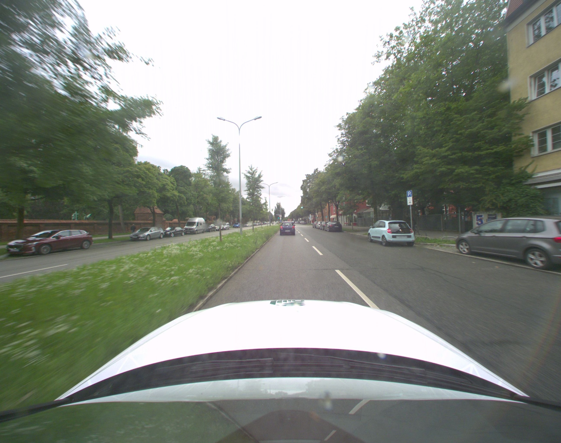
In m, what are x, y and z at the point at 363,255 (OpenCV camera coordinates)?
(3.48, 1.53, 9.31)

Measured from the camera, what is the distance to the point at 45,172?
376cm

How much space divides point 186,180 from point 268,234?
83.7 feet

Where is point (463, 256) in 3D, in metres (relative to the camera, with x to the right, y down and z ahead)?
(7.71, 1.52, 9.05)

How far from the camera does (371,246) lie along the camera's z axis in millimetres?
12525

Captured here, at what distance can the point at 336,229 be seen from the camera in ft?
92.4

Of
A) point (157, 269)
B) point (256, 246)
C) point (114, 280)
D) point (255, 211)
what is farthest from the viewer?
point (255, 211)

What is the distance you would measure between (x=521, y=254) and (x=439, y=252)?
10.5 feet

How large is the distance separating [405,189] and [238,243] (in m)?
16.5

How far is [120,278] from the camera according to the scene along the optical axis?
14.5ft

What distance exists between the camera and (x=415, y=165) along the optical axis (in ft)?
48.1

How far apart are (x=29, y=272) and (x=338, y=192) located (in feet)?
102

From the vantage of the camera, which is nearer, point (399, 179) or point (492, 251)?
point (492, 251)

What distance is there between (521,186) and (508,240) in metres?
8.14

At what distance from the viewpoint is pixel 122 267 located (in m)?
5.61

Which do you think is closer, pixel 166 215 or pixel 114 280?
pixel 114 280

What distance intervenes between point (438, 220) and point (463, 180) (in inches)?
217

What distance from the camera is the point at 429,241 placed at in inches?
497

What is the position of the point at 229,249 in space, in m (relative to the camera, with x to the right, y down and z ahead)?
(-2.20, 1.16, 8.45)

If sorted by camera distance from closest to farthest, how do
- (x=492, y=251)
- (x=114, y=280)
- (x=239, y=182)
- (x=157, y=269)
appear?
1. (x=114, y=280)
2. (x=157, y=269)
3. (x=492, y=251)
4. (x=239, y=182)

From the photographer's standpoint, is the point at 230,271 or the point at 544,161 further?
the point at 544,161

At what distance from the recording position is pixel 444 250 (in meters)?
10.3

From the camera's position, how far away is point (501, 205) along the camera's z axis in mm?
12737
